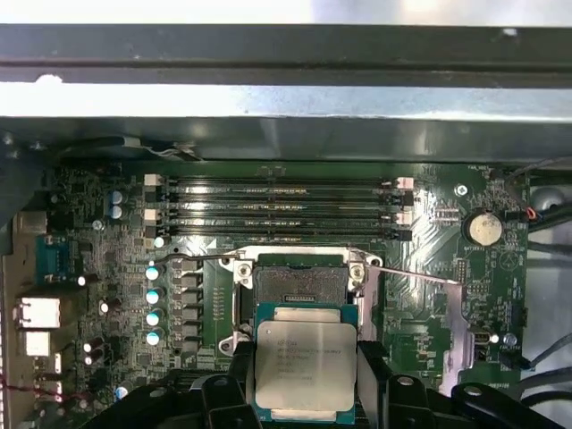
<question>How far away from the viewer does the open socket at pixel (x=300, y=284) sit? (Unit: inches)</question>
<answer>8.8in</answer>
<question>How far away from the viewer does the surface at (x=327, y=309) sit? (Unit: inches)</question>
<answer>6.2in</answer>
<question>How far away from the viewer does the surface at (x=332, y=308) sit? (Unit: inches)</question>
<answer>6.2in</answer>
<question>How far away from the viewer does the surface at (x=270, y=278) sit? (Unit: inches)</question>
<answer>8.8in</answer>
<question>How far away from the viewer does the surface at (x=515, y=315) sit? (Unit: inches)</question>
<answer>8.7in</answer>
